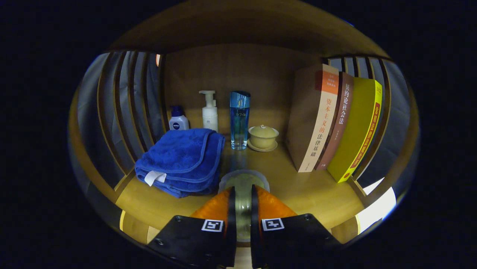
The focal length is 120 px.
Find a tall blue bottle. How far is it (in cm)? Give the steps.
Position in the image: (239, 119)
Opposite edges: (229, 119), (248, 121)
Size in pixels = sqrt((248 - 229)^2 + (121 - 119)^2) = 19 px
True size: about 5.0 cm
Distance = focal length * true size / size in pixels = 120 * 5.0 / 19 = 31.6 cm
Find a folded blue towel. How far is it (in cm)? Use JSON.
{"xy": [183, 160], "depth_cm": 19.7}
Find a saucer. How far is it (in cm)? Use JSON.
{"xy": [263, 150], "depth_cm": 33.5}
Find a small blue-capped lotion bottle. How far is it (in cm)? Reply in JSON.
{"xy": [179, 119], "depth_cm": 33.8}
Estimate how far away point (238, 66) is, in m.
0.296
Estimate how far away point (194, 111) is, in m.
0.366
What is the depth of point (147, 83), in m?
0.231
